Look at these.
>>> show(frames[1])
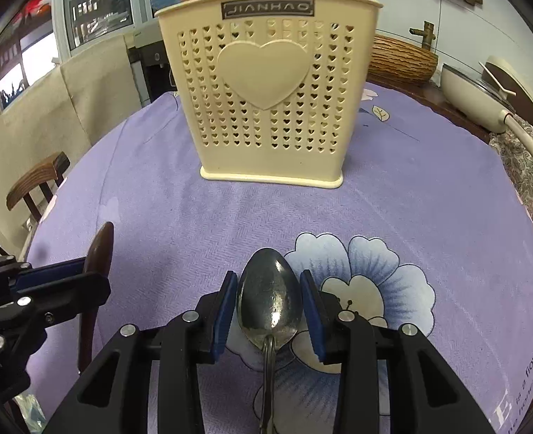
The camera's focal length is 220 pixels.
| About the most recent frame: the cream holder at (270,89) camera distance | 121 millimetres |
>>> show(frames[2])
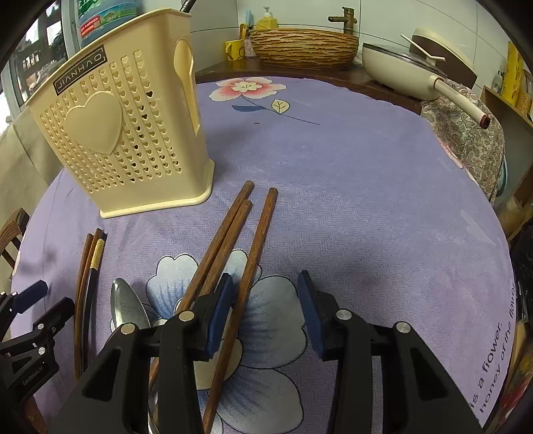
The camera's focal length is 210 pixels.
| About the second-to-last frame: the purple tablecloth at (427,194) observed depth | 171 millimetres |
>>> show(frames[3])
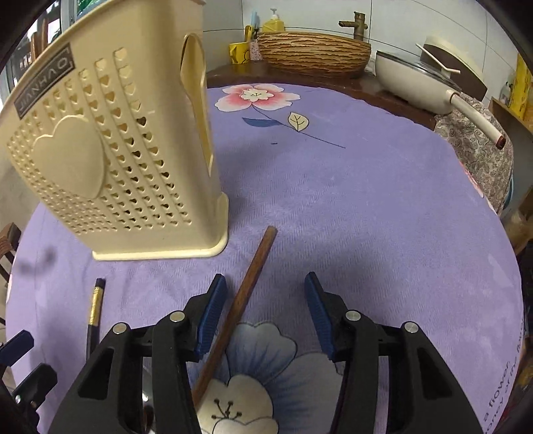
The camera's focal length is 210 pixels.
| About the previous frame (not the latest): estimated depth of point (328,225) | 148 millimetres |
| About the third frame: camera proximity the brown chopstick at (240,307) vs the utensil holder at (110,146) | the utensil holder |
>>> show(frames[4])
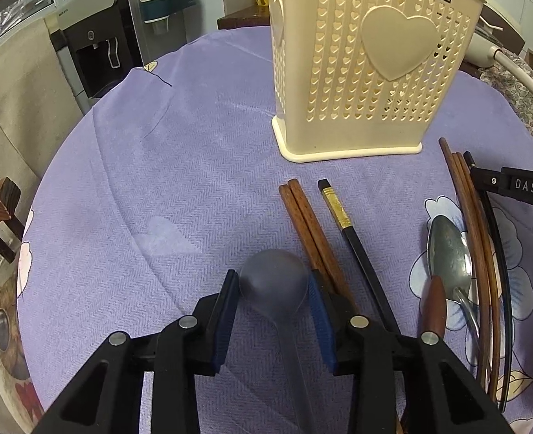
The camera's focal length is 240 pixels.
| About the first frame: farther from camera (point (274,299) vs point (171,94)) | point (171,94) |
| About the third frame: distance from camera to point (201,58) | 82 millimetres |
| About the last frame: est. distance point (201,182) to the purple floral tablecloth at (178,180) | 19 millimetres |
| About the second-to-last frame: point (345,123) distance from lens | 254 millimetres |
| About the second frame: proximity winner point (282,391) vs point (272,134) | point (282,391) |
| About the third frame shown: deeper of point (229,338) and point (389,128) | point (389,128) |
